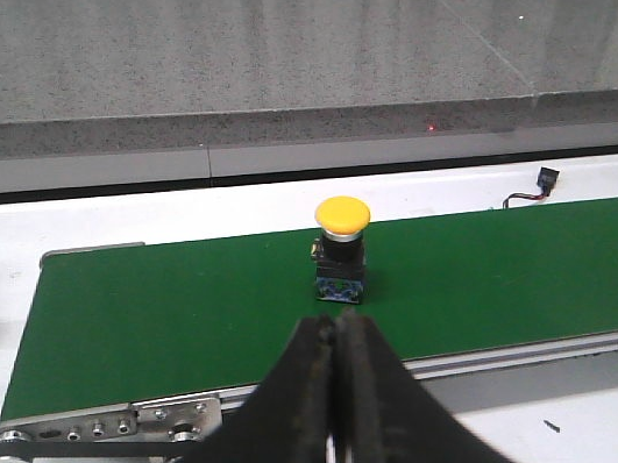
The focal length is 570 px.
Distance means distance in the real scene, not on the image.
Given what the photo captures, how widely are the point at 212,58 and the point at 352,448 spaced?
0.67 meters

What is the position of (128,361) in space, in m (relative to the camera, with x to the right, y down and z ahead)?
(-0.117, 0.085, 0.381)

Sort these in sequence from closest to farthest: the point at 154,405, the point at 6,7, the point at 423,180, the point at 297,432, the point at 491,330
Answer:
1. the point at 297,432
2. the point at 154,405
3. the point at 491,330
4. the point at 423,180
5. the point at 6,7

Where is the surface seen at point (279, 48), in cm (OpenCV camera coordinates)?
(-3.7, -23.4, 73.0)

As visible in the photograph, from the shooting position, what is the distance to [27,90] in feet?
2.04

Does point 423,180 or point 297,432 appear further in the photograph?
point 423,180

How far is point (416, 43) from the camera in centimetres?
75.2

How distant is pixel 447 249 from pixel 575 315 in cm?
10.9

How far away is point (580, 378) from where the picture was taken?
453 mm

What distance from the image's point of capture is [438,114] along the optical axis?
633 mm

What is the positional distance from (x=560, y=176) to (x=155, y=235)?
1.558 ft

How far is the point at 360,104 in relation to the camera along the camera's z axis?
61.3 cm

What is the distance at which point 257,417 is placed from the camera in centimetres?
7.8

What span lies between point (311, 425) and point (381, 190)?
591 mm

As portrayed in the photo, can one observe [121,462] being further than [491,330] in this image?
No

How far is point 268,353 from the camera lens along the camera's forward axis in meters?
0.39

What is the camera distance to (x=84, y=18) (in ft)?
2.61

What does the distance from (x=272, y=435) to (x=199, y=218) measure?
550mm

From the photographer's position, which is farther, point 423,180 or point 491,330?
point 423,180

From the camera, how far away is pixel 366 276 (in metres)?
0.44

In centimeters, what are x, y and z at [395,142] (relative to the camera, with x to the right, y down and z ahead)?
(10.1, -10.4, 66.3)

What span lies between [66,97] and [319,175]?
0.929 feet

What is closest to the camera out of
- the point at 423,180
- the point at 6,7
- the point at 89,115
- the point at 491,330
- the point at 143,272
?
the point at 491,330
